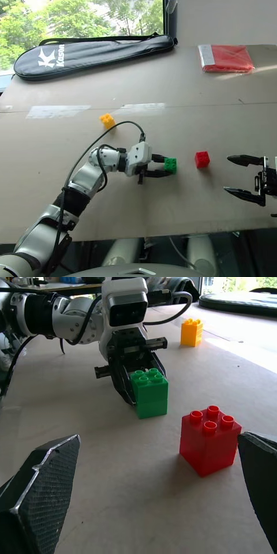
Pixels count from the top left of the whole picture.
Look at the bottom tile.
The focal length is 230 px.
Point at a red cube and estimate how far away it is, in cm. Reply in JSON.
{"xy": [209, 439], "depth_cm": 15.4}
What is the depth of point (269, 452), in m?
0.07
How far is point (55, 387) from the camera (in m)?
0.30
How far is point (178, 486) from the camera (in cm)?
16.5
